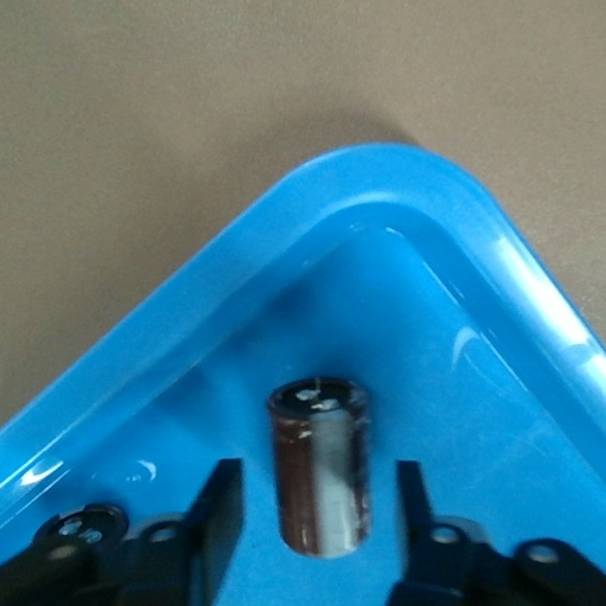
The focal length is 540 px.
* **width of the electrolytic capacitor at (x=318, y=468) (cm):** 2.7
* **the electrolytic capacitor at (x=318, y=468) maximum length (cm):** 5.3
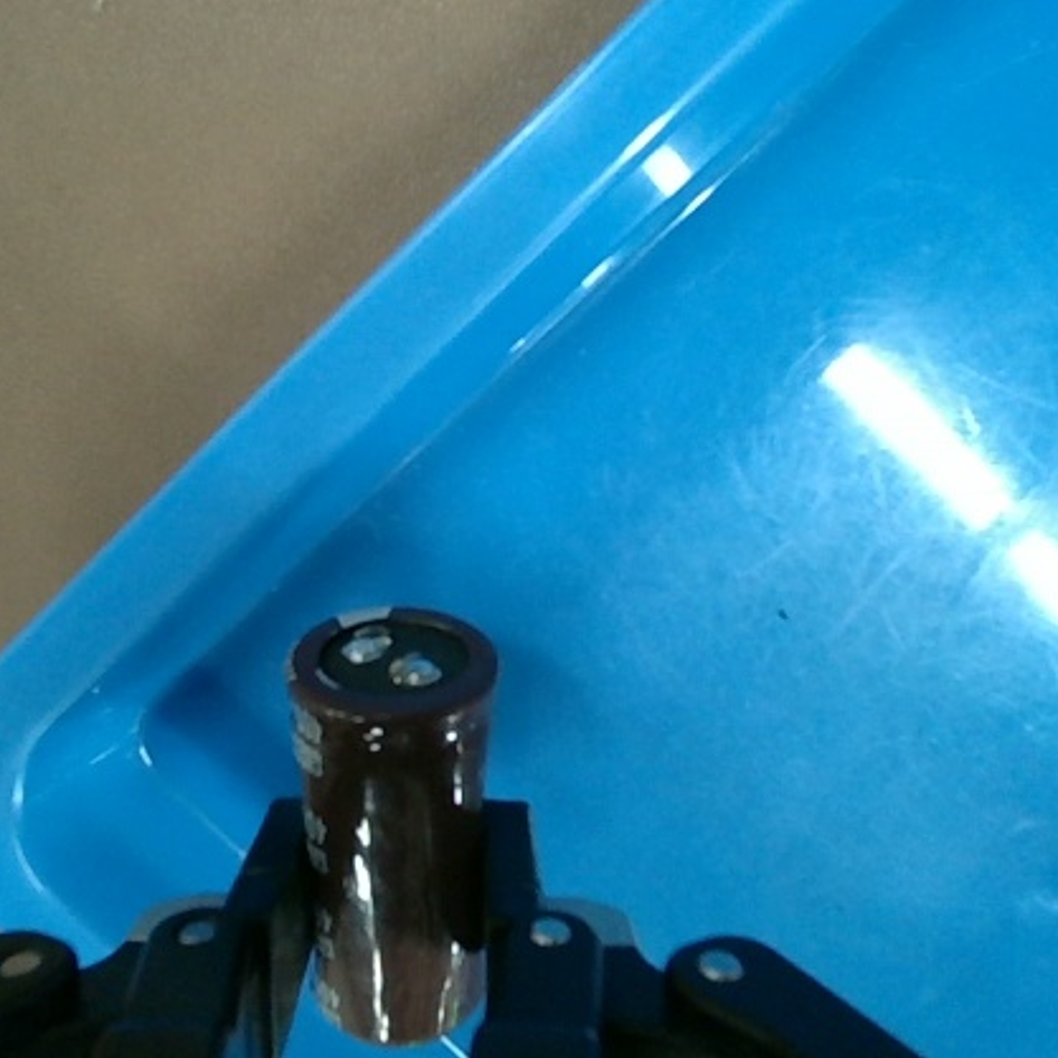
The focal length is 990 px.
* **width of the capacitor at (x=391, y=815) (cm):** 2.5
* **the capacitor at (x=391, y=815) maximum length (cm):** 6.5
